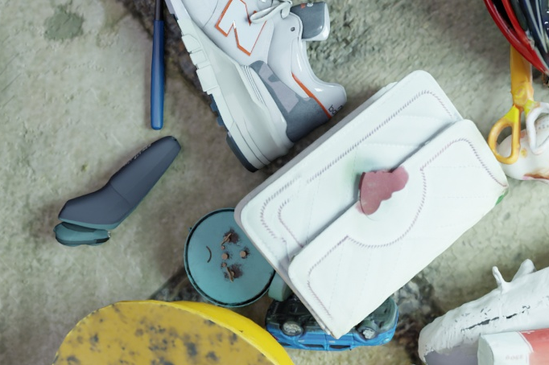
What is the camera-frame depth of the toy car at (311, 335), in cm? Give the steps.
Edge pixels: (265, 319), (397, 325)
Actual size across the line of sight ≈ 11.9 cm
Size in the image = √((397 − 265)² + (325 − 319)²) = 132 px
Focal length ≈ 740 px
Distance = focal length × actual size / size in the image = 740 × 11.9 / 132 = 66.7 cm
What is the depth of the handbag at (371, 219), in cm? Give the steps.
Edge pixels: (281, 278), (473, 123)
Actual size across the line of sight ≈ 20.5 cm
Size in the image = √((473 − 281)² + (278 − 123)²) = 247 px
Distance = focal length × actual size / size in the image = 740 × 20.5 / 247 = 61.4 cm
